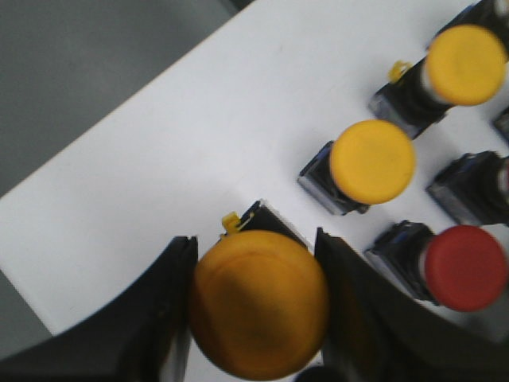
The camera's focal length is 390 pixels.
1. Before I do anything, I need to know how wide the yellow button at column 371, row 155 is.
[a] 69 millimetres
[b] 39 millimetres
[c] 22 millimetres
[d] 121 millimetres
[b]
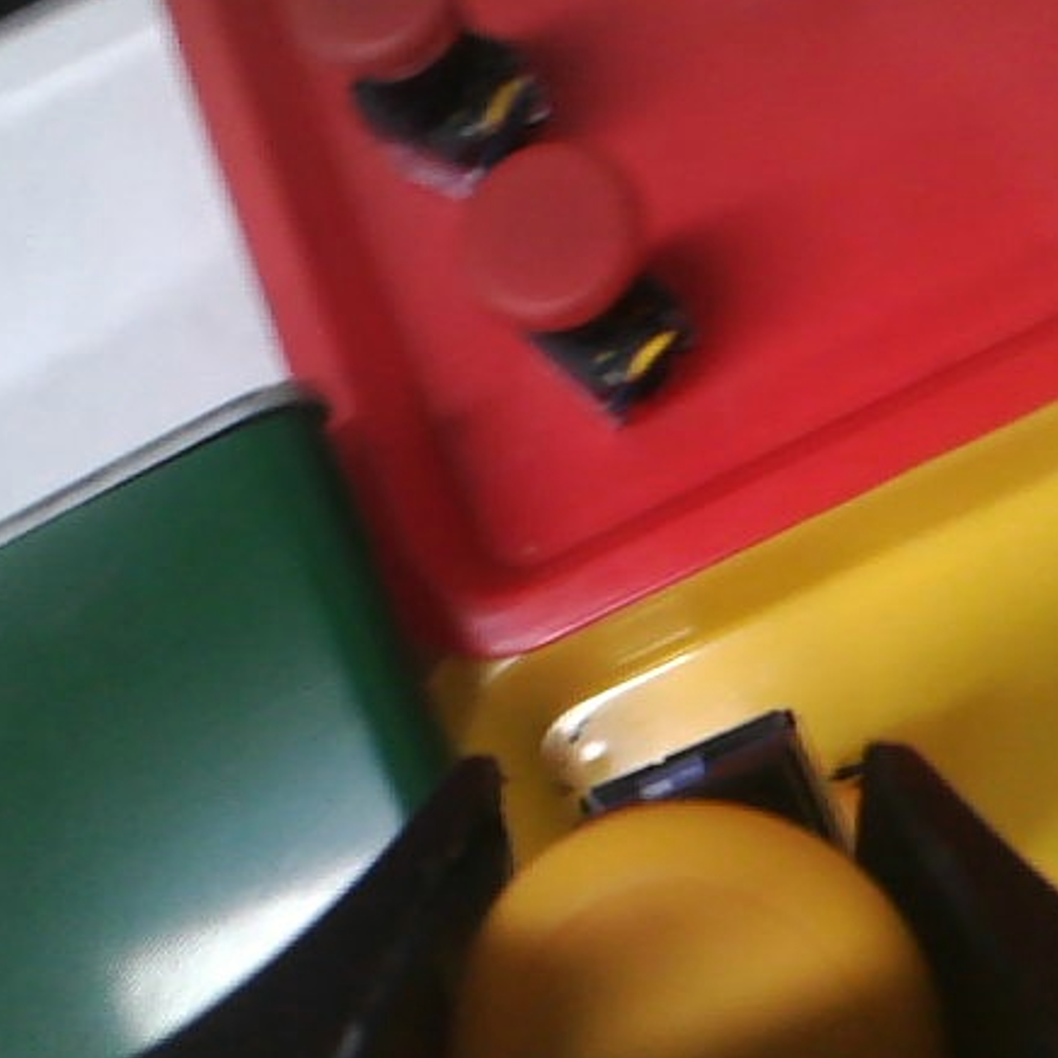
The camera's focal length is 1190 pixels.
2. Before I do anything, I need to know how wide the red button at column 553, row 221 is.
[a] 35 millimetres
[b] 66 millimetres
[a]
